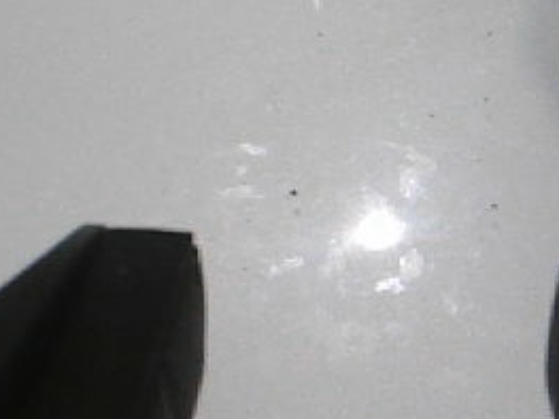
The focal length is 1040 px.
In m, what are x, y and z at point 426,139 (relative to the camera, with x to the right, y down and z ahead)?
(0.059, -0.028, 0.419)

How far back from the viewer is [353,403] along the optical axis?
36.5cm

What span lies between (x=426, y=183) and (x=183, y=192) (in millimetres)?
96

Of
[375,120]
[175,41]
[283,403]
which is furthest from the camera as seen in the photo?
[175,41]

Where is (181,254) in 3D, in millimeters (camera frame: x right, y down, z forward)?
(-10, 5, 113)

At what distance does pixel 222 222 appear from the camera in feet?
1.35

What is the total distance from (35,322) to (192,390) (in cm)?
2.2

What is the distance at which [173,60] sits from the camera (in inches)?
18.08

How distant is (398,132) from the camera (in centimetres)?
42.2

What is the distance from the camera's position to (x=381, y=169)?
1.358 ft

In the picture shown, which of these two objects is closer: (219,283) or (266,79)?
(219,283)

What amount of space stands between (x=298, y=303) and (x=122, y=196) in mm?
87

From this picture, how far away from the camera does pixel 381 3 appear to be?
46.2 cm

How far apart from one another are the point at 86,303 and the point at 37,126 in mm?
357

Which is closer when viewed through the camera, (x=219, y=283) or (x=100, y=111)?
(x=219, y=283)

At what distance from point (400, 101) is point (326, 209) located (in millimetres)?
60

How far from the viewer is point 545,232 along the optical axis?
0.39m

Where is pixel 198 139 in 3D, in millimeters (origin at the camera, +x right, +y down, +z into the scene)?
(-33, -29, 434)

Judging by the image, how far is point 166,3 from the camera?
47.9 centimetres

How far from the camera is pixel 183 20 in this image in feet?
1.55

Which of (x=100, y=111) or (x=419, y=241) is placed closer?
(x=419, y=241)

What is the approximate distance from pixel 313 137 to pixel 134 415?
0.34m

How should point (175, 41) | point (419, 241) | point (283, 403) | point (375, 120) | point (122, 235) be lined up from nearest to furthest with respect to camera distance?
point (122, 235) → point (283, 403) → point (419, 241) → point (375, 120) → point (175, 41)
